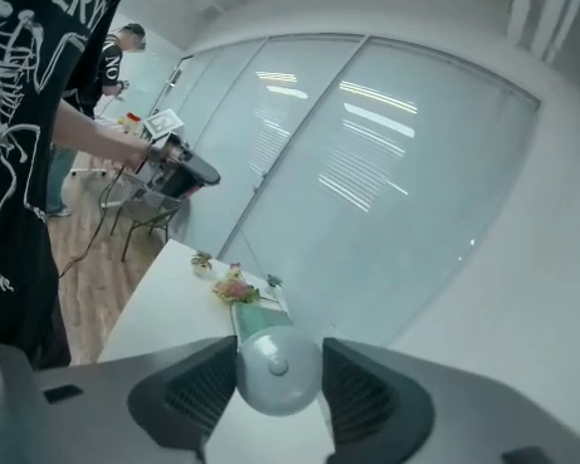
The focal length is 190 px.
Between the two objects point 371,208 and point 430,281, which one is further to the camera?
point 371,208

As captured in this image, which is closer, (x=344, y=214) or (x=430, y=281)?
(x=430, y=281)

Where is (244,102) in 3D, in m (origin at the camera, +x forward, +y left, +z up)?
(1.367, 0.357, 1.065)

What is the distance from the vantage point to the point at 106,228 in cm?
140.3

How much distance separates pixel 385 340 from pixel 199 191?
166.8 cm

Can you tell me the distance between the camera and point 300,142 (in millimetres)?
1059

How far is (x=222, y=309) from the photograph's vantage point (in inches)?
23.74

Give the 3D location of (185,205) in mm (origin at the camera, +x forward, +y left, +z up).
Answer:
(1631, 977, 258)

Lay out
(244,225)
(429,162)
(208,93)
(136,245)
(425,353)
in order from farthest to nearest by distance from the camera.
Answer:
1. (208,93)
2. (136,245)
3. (244,225)
4. (429,162)
5. (425,353)

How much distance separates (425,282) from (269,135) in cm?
119.5

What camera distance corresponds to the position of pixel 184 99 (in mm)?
2066

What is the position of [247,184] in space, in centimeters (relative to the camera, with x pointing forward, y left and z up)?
(122.8, 28.3, 32.1)

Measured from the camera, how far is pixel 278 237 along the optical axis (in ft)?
3.482

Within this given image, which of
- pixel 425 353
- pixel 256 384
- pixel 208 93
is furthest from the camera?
pixel 208 93

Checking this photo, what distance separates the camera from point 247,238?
46.73 inches

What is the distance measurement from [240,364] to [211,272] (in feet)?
2.355

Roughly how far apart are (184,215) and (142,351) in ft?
4.977

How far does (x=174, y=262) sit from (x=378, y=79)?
53.14 inches

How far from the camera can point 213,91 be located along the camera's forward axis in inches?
66.16

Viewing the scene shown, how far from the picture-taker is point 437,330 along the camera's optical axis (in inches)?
23.97

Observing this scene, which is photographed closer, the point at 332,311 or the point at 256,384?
the point at 256,384

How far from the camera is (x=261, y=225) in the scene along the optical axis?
1.141 meters

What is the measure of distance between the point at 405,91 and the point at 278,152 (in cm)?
78.6
